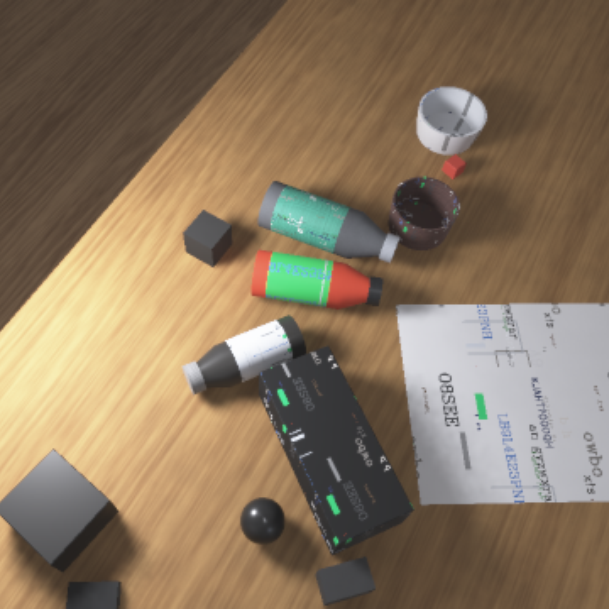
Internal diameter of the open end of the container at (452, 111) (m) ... 0.075
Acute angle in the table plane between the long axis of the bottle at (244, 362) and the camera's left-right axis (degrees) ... 27
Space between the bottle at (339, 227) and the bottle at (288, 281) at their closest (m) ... 0.014
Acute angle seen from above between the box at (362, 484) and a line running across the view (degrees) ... 65
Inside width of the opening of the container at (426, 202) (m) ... 0.069
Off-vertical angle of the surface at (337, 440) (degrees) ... 90
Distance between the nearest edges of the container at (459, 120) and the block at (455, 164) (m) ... 0.010
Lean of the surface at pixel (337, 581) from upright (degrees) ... 90
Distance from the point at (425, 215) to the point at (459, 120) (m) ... 0.158
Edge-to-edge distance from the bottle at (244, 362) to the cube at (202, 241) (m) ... 0.099
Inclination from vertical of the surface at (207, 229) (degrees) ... 90
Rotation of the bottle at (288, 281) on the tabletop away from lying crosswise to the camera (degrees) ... 8
